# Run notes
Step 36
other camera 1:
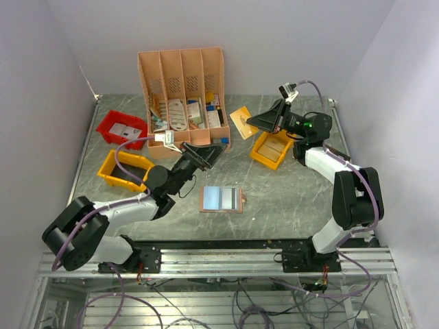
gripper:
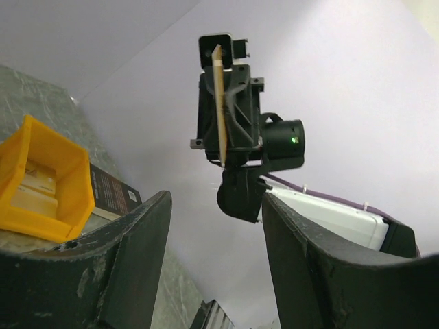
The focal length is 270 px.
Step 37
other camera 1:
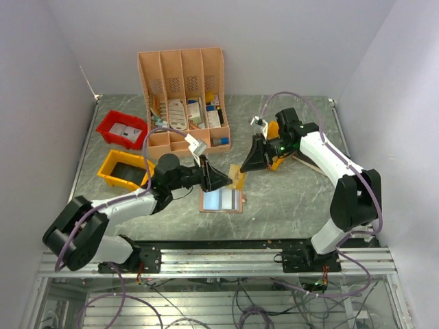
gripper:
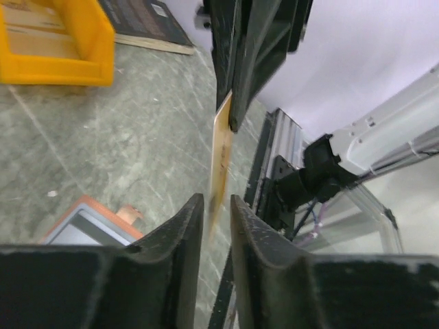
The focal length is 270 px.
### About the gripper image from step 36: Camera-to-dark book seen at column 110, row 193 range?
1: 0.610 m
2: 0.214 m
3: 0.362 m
1: 0.610 m

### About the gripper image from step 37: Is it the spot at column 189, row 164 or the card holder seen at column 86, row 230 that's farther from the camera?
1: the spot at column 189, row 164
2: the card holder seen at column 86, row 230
1: the spot at column 189, row 164

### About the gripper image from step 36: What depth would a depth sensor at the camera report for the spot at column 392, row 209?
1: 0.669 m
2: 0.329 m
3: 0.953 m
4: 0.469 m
1: 0.669 m

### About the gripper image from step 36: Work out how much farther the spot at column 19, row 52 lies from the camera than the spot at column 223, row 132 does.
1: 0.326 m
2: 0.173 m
1: 0.326 m

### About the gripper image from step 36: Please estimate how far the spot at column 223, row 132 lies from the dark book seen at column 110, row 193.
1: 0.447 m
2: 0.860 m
1: 0.447 m

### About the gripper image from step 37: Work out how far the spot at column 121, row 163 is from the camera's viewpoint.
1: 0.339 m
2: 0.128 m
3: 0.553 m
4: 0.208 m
1: 0.339 m

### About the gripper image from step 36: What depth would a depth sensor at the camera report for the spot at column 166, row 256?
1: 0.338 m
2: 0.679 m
2: 0.679 m

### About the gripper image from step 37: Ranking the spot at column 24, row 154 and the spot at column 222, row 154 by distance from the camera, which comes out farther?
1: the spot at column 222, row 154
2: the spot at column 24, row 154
2: the spot at column 24, row 154

